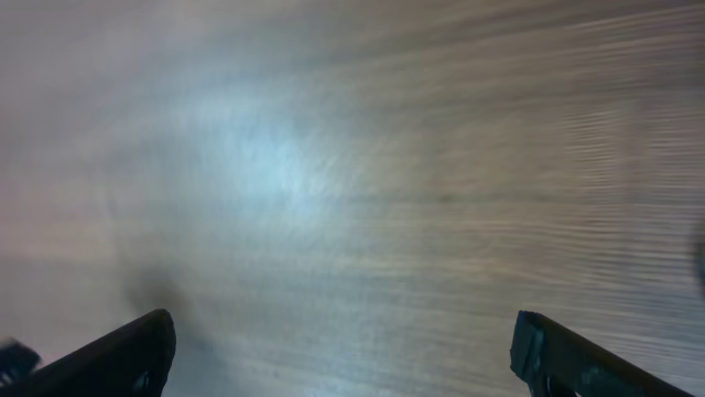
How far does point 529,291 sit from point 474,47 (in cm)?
15.3

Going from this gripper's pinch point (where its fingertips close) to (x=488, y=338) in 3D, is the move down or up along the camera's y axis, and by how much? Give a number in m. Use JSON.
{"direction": "down", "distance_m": 0.054}

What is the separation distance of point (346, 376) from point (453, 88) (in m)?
0.22

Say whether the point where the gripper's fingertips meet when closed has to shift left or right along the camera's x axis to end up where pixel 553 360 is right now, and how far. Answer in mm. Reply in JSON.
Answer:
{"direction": "right", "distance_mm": 46}

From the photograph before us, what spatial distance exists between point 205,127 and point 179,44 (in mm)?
81

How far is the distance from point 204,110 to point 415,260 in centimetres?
21.8

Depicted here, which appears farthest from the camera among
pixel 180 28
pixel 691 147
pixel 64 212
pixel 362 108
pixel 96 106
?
pixel 64 212

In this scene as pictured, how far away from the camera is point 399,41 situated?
239mm

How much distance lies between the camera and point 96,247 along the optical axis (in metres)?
0.38

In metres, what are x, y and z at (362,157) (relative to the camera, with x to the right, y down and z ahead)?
(0.010, -0.029, 0.253)

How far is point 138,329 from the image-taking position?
0.08m

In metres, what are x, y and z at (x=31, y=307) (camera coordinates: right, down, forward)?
(-0.386, 0.133, 0.430)

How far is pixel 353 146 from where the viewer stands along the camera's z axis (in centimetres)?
25.5

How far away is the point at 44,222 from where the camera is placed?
412mm

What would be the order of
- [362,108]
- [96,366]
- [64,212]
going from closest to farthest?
[96,366] < [362,108] < [64,212]

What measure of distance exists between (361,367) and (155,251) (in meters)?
0.22

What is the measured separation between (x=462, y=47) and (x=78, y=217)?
0.42 m

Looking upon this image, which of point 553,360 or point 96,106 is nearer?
point 553,360

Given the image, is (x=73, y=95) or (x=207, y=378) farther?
(x=73, y=95)

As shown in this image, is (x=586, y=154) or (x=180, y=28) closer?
(x=586, y=154)

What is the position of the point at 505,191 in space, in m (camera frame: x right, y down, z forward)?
(0.095, -0.004, 0.217)

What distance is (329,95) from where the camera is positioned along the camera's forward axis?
0.26 m

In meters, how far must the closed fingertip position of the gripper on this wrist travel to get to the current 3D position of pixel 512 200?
0.16

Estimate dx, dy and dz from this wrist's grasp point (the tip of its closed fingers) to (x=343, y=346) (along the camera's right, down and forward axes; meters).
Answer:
(-0.004, 0.076, 0.171)

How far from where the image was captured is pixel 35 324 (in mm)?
429

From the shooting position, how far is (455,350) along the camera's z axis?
0.23 metres

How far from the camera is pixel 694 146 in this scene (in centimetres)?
18.1
